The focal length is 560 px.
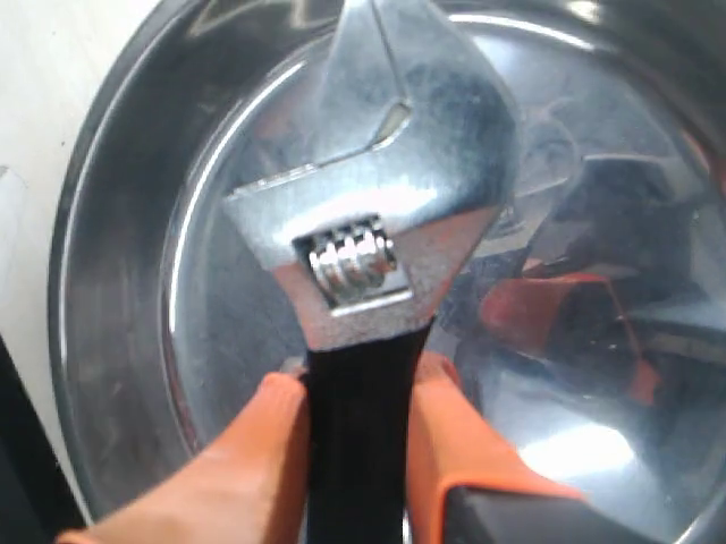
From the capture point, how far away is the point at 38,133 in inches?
10.00

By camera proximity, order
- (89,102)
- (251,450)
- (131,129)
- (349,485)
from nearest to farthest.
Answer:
(251,450) < (349,485) < (131,129) < (89,102)

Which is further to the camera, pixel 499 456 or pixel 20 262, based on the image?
pixel 20 262

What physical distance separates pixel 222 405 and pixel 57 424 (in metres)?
0.102

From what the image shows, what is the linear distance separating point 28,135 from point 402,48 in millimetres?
233

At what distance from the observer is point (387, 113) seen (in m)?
0.090

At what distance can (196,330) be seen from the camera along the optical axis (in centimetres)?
21.9

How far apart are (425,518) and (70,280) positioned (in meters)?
0.159

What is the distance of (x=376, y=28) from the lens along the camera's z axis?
8.8cm

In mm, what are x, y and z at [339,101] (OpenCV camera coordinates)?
(-4, -25, 91)

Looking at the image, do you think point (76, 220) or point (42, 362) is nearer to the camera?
point (76, 220)

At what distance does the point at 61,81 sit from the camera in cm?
24.5

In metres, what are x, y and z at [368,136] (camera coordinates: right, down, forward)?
(0.001, -0.019, 0.091)

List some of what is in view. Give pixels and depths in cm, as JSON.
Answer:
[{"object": "adjustable wrench", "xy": [374, 204], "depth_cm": 9.4}, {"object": "steel bowl", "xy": [115, 285], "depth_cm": 20.9}]

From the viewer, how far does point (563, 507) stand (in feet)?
0.221

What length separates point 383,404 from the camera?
10.7 cm

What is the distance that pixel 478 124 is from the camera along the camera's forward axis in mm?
89
